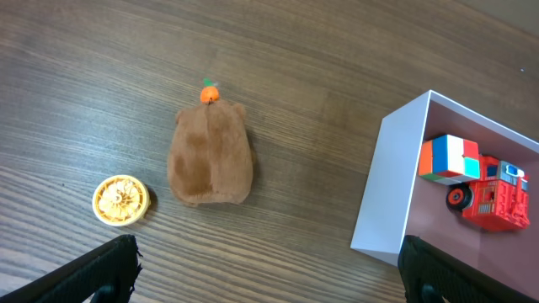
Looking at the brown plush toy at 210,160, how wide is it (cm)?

The brown plush toy at 210,160: about 7.3 centimeters.

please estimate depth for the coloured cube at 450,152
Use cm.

About 33.9 centimeters.

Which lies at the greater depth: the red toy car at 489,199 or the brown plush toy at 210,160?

The red toy car sits farther back.

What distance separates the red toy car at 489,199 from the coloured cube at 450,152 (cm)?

Around 7.0 centimeters.

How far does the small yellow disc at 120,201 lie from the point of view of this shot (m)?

Looks like 0.270 meters.

